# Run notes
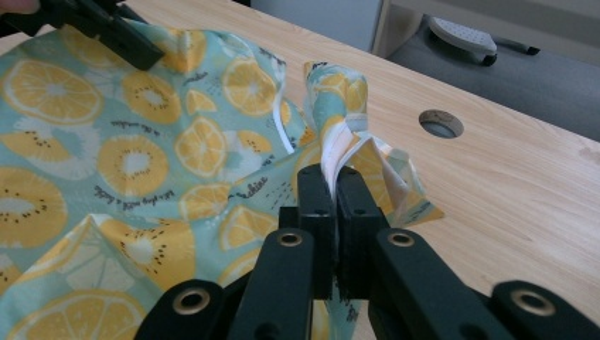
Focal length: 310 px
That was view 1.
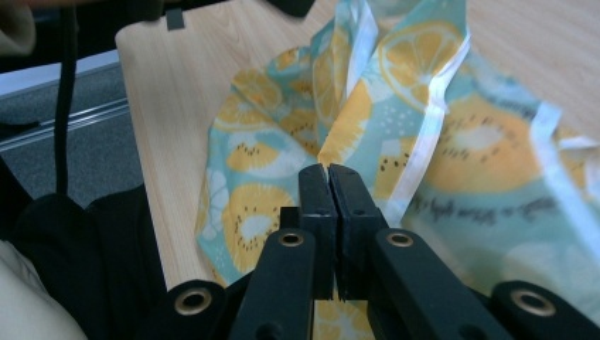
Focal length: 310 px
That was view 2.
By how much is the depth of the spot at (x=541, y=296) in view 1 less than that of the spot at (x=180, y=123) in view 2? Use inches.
8.9
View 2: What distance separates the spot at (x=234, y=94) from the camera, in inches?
10.9
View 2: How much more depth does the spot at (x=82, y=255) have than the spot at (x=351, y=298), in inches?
7.9
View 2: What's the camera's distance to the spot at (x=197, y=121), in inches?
11.1
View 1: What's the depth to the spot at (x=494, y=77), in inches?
58.1
